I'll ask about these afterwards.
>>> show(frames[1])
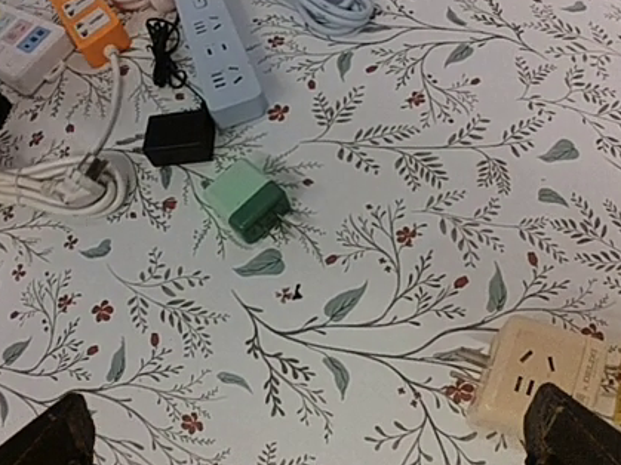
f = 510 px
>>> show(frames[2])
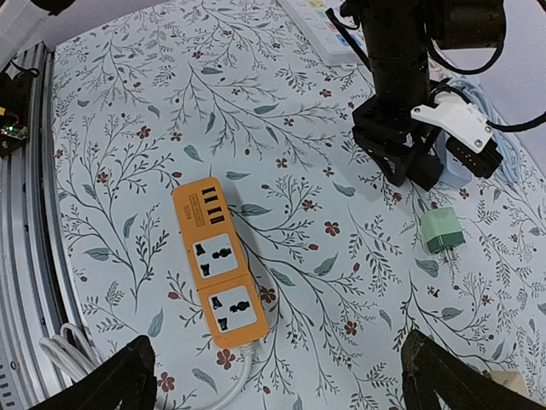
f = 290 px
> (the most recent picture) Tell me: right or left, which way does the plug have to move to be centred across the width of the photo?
Left.
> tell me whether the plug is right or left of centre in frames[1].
Right.
